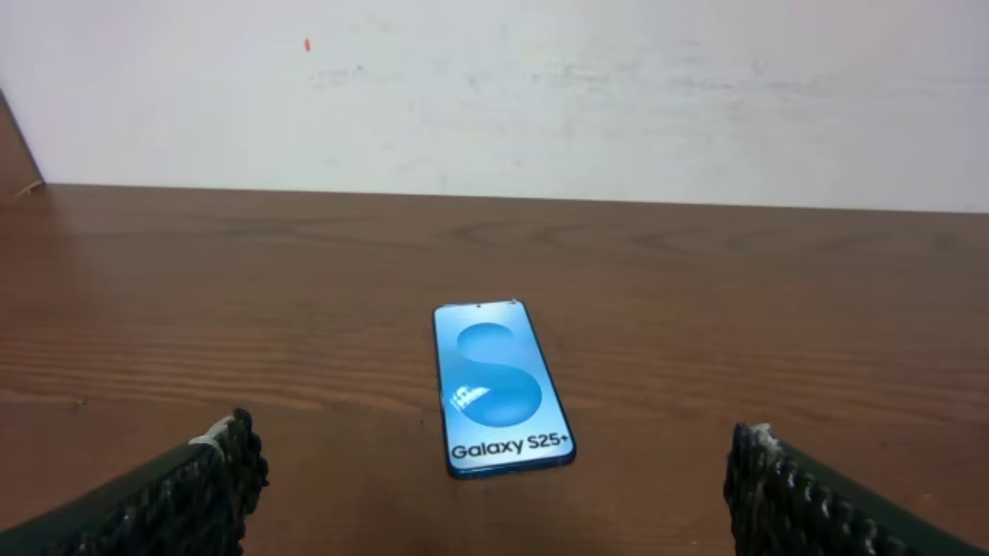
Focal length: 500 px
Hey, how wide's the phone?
74 mm

